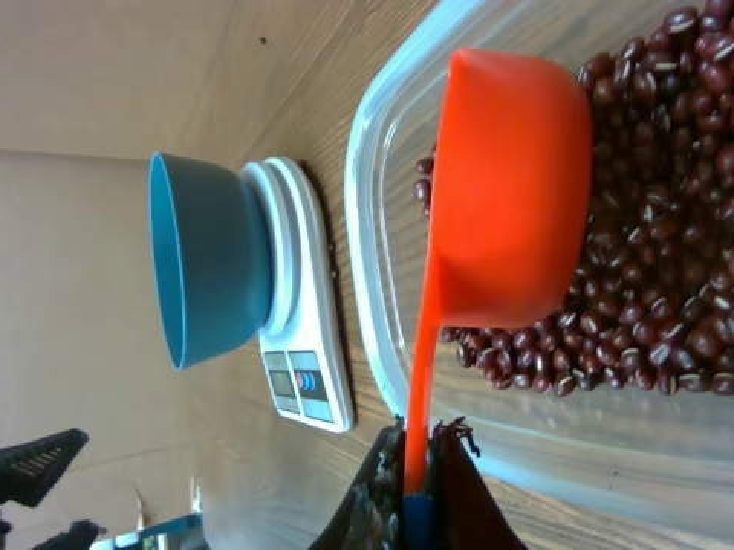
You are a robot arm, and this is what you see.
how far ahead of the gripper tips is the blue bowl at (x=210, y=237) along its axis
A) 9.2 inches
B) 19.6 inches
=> A) 9.2 inches
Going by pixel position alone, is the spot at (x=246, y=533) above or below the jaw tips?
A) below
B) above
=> A) below
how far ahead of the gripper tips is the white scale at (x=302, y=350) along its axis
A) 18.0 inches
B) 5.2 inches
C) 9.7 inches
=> C) 9.7 inches
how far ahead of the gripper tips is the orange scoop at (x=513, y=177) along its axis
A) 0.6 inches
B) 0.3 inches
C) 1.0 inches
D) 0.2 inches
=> C) 1.0 inches
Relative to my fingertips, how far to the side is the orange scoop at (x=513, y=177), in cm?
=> right by 1.6 centimeters
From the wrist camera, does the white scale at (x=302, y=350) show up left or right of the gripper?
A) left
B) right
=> A) left
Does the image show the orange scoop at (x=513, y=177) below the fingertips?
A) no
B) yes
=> A) no
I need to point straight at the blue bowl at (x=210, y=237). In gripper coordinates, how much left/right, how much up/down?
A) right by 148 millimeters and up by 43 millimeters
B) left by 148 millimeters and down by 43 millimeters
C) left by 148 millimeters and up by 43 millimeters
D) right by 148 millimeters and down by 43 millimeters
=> B) left by 148 millimeters and down by 43 millimeters
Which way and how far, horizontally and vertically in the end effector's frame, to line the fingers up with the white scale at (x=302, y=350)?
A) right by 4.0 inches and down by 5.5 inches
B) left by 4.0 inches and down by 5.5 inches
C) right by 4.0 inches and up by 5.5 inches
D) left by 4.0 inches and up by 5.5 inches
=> B) left by 4.0 inches and down by 5.5 inches
